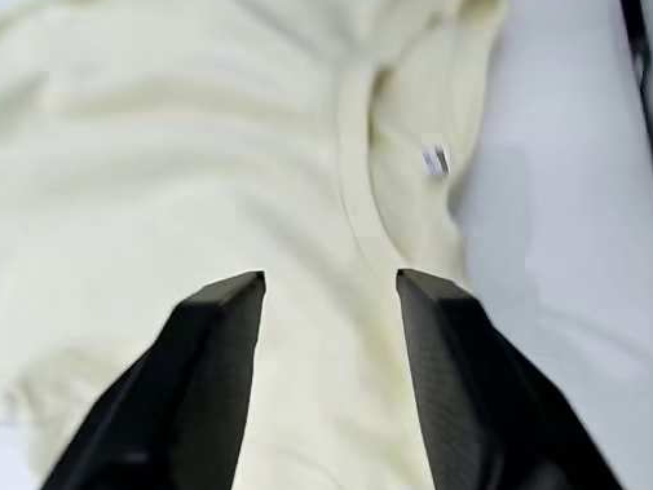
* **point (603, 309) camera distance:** 0.159 meters
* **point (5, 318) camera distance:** 0.246 meters
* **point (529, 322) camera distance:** 0.166 meters
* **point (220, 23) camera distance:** 0.272 meters
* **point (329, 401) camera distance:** 0.174 meters
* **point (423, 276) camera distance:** 0.088 meters
